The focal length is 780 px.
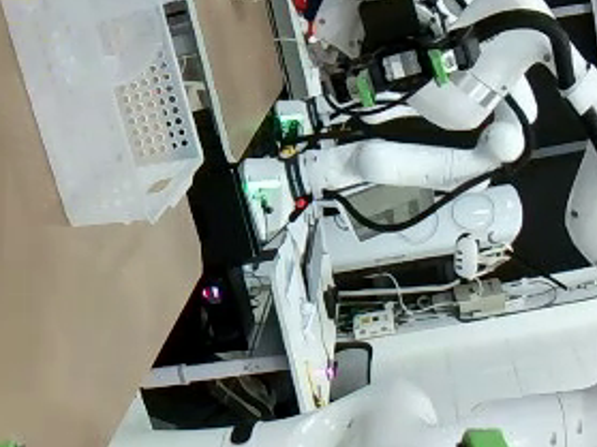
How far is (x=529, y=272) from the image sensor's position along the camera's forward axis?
15.986ft

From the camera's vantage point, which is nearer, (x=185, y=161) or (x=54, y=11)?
(x=54, y=11)

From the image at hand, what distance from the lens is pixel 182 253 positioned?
2.983 feet

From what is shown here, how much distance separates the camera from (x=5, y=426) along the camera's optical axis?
1.528ft

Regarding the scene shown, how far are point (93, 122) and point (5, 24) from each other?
0.349 ft

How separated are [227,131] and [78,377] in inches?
51.51

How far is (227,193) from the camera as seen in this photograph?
6.309 feet

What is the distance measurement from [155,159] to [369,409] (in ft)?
1.219

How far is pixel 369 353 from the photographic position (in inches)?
178.60

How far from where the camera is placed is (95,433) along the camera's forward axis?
1.948 feet

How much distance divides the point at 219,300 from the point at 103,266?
90.67 inches

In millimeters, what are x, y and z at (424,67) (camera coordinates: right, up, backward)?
(109, 133, -649)

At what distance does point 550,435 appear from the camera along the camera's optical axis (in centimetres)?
78.1

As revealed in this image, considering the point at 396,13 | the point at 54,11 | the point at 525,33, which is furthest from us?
the point at 525,33

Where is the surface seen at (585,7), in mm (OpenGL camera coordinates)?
(1676, 1253, -4187)

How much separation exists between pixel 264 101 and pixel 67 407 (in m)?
1.895

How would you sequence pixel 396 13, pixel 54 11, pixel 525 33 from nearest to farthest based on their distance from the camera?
pixel 54 11 → pixel 396 13 → pixel 525 33

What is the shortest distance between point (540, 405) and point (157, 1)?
23.17 inches

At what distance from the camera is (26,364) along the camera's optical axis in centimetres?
51.1

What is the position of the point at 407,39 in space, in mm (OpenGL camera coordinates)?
(97, 162, -666)

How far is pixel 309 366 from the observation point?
7.127 ft

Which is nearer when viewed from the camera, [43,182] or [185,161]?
[43,182]

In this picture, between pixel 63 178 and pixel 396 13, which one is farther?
pixel 396 13
